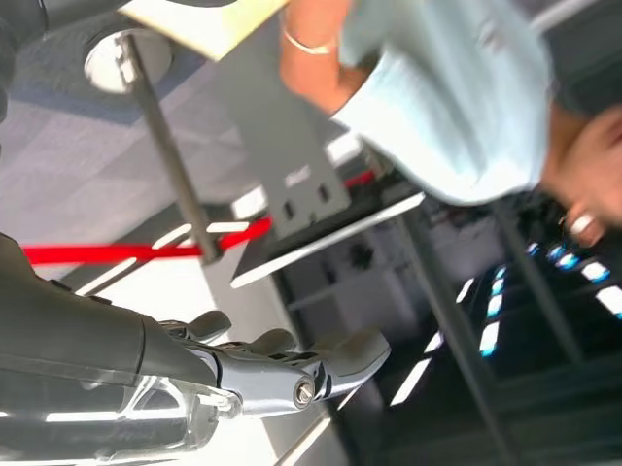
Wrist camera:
<question>what depth is the point at (572, 57) at
[feet]</question>
<answer>Somewhere near 10.5 ft.</answer>
<question>Range to the point at (586, 31)? [feet]</question>
<answer>The depth is 10.5 ft.</answer>
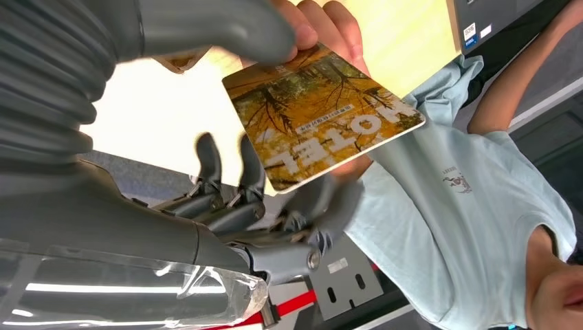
<question>what depth is the point at (545, 144) at
[feet]</question>
<answer>Somewhere near 9.6 ft.</answer>
<question>Range to the point at (559, 161)? [feet]</question>
<answer>The depth is 9.4 ft.</answer>
